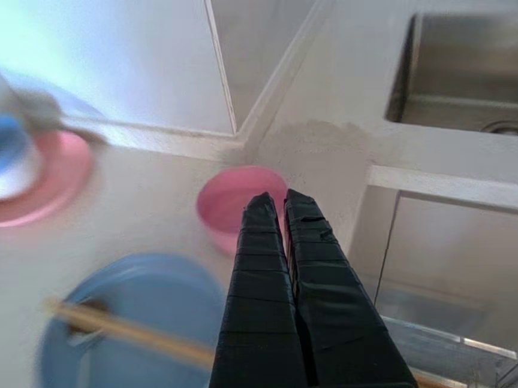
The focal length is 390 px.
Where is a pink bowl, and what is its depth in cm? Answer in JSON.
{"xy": [239, 183], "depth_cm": 50.1}
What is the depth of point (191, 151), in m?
0.605
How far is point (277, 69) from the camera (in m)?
0.633
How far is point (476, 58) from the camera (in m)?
0.827
